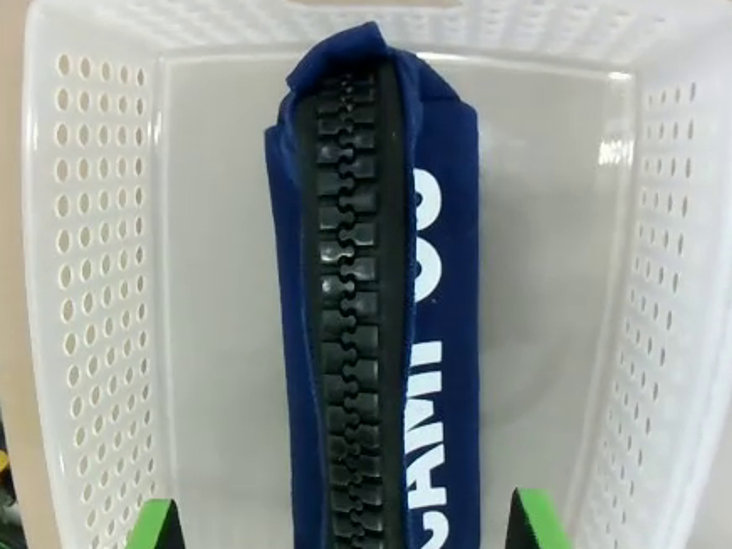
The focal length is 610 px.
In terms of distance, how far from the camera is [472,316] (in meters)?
0.21

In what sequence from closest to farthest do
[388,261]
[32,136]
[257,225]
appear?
[388,261]
[32,136]
[257,225]

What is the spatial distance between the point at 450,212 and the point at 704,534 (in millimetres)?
192

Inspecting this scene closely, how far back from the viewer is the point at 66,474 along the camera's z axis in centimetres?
19.3

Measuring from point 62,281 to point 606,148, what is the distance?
20.1 cm

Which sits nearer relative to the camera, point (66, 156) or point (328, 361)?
point (328, 361)

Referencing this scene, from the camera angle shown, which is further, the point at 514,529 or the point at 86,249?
the point at 86,249

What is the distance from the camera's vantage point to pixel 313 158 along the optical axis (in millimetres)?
148

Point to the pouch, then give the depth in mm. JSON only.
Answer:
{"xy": [370, 341], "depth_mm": 145}

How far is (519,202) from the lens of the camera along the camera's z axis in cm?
22.3

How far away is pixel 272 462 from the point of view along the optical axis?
25.7cm

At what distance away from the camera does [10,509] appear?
0.45 m

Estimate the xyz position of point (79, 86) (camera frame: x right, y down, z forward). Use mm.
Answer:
(-96, -66, 186)

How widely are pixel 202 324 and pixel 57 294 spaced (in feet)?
0.25

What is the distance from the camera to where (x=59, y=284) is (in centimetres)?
18.9

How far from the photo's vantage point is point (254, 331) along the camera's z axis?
0.817 ft

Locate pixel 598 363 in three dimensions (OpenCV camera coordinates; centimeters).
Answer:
(9.3, 3.4, 22.8)

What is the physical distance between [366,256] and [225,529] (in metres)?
0.19
